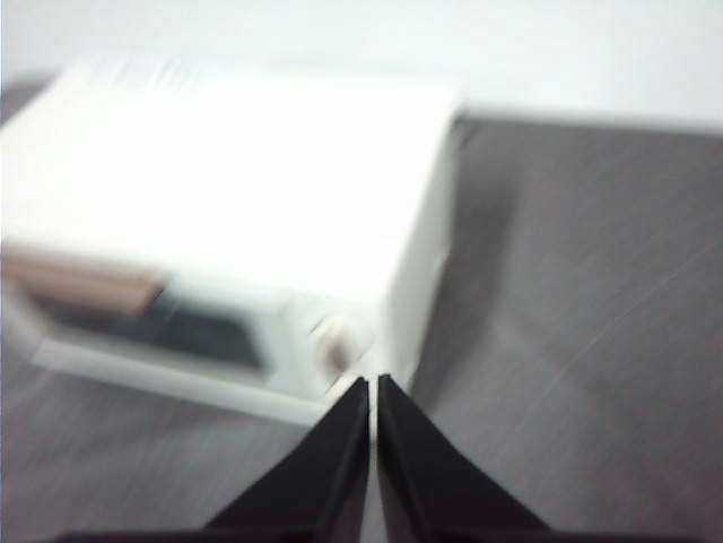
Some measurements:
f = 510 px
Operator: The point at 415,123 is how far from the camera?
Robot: 0.38 m
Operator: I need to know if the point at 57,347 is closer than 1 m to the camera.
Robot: yes
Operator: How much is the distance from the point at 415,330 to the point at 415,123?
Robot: 0.16 m
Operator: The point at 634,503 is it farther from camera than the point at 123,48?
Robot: no
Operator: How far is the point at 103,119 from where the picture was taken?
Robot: 0.41 m
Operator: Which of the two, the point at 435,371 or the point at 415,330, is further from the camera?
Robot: the point at 435,371
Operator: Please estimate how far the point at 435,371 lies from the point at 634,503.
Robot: 0.18 m
